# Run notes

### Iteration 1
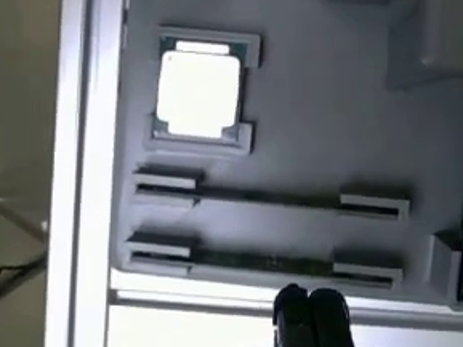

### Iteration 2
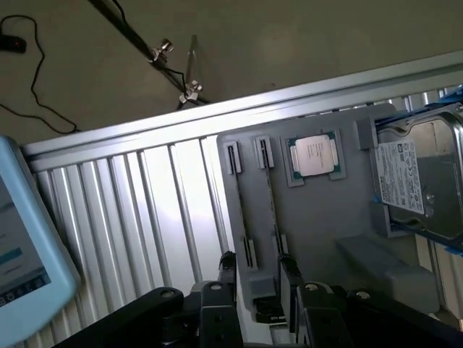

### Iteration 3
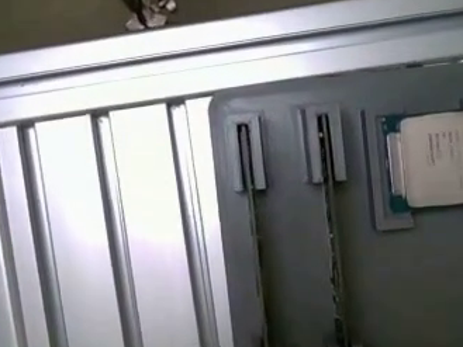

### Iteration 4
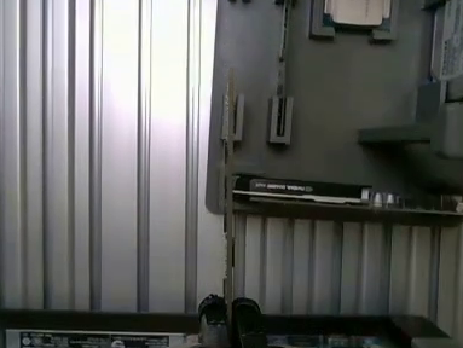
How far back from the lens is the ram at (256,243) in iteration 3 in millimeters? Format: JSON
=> {"value_mm": 244}
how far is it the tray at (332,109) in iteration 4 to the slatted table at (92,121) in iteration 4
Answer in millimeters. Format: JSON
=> {"value_mm": 190}
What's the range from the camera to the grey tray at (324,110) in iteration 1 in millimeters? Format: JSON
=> {"value_mm": 336}
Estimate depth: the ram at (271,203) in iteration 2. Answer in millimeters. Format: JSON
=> {"value_mm": 320}
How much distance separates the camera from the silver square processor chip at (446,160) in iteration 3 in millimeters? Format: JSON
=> {"value_mm": 252}
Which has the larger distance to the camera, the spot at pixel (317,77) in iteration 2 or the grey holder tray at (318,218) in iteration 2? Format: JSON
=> {"value": "spot at pixel (317,77) in iteration 2"}
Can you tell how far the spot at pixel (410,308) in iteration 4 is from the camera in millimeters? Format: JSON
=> {"value_mm": 402}
